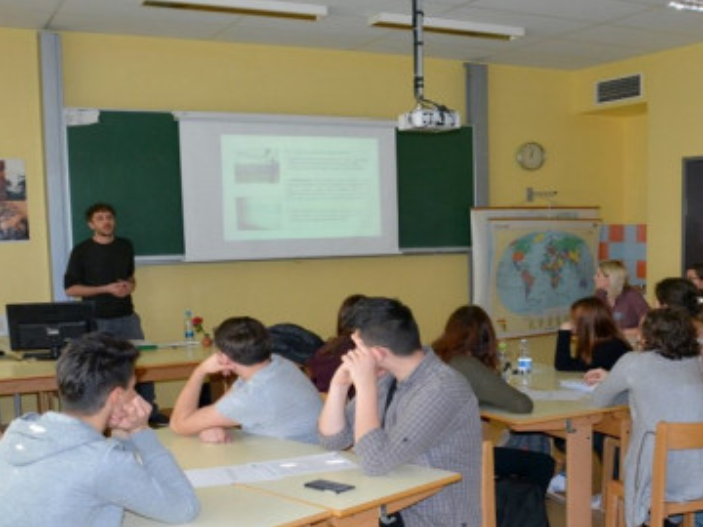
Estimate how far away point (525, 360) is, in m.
5.28
